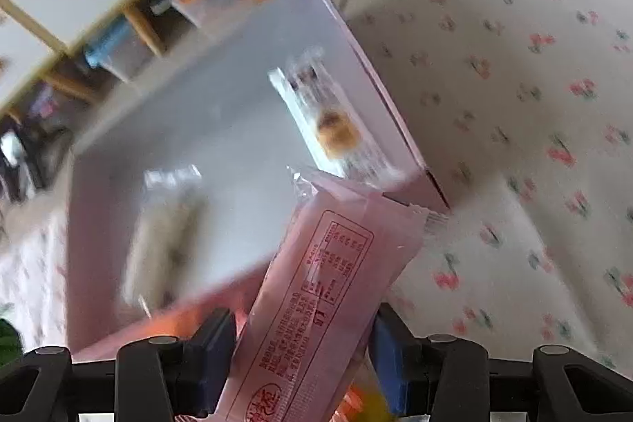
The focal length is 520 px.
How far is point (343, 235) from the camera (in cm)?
12.2
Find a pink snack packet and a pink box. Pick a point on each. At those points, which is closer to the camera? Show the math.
Pink snack packet: at (323, 311), depth ≈ 12.0 cm
Pink box: at (236, 131), depth ≈ 38.3 cm
Depths: 12.0 < 38.3
Answer: pink snack packet
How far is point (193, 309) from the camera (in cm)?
27.2
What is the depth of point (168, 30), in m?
1.207
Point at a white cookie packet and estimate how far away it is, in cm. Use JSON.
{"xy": [334, 125], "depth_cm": 29.6}
